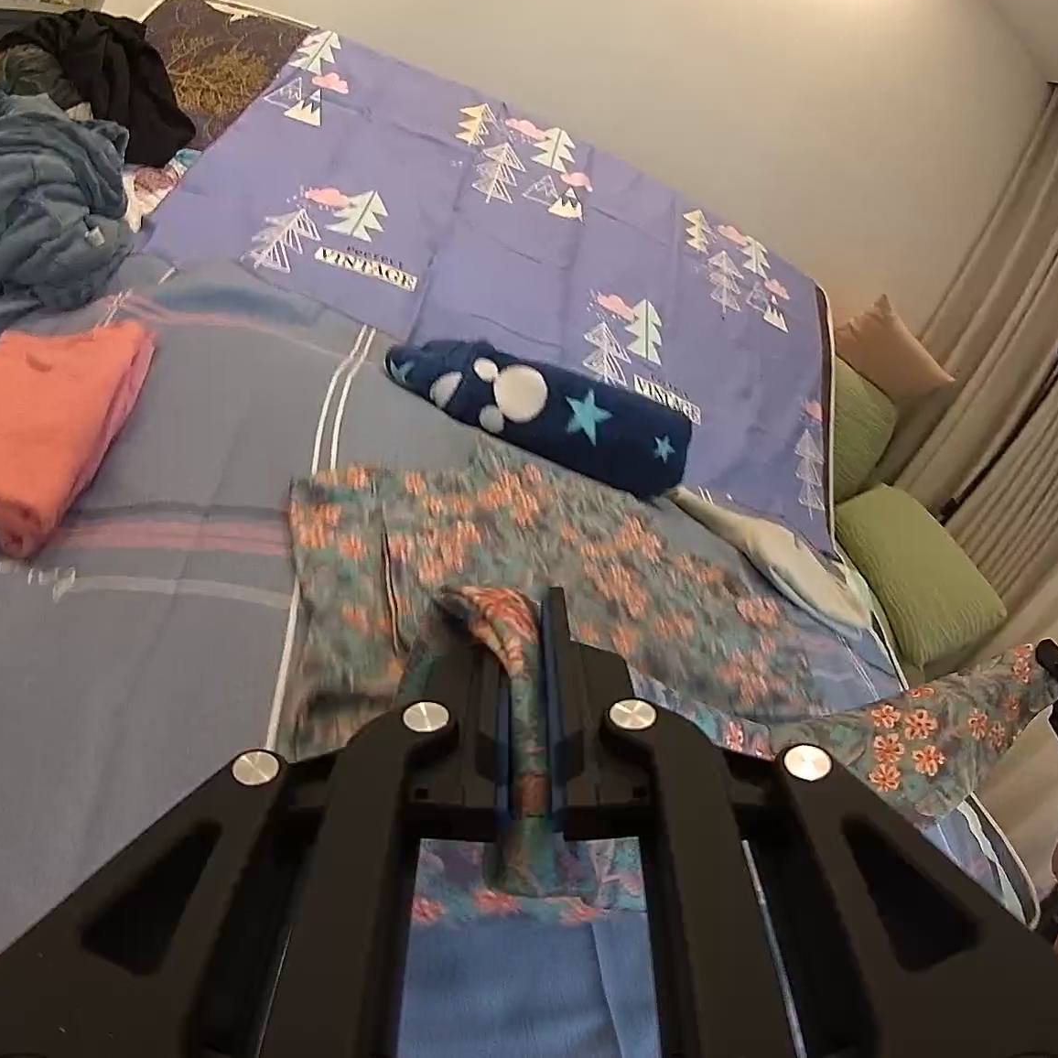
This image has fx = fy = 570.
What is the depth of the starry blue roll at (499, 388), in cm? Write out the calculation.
Real span ≈ 36.4 cm
Endpoints: (396, 345), (684, 465)
Span in pixels = √((684 − 396)² + (465 − 345)²) = 312 px
Depth = focal length × real span ÷ span in pixels = 570 × 36.4 ÷ 312 = 66.5 cm
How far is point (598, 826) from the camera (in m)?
0.064
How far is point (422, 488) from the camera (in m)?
0.407
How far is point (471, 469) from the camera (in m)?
0.456
